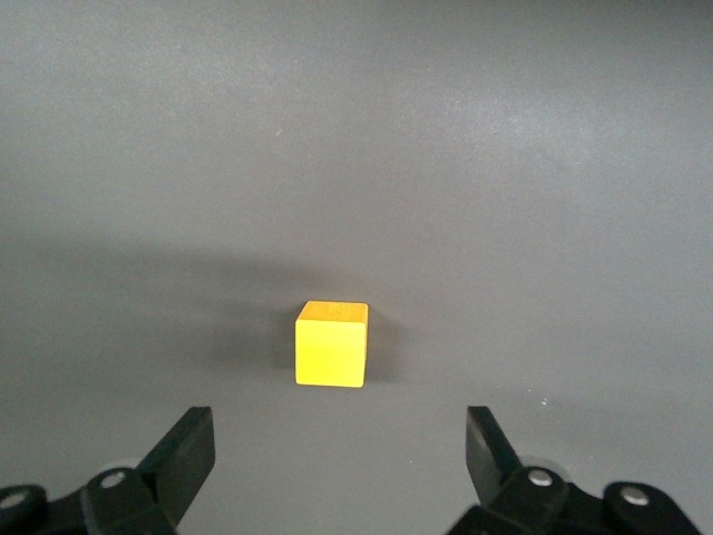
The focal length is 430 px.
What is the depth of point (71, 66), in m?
0.324
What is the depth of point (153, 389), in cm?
37.6
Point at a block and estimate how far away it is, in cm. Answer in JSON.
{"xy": [331, 346], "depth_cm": 31.0}
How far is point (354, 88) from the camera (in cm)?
32.0
